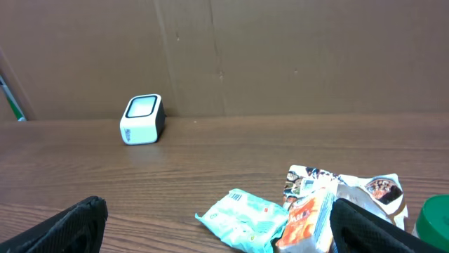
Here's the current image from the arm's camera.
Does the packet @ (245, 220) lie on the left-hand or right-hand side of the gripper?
Right, no doubt.
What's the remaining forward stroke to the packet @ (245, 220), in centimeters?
14.1 cm more.
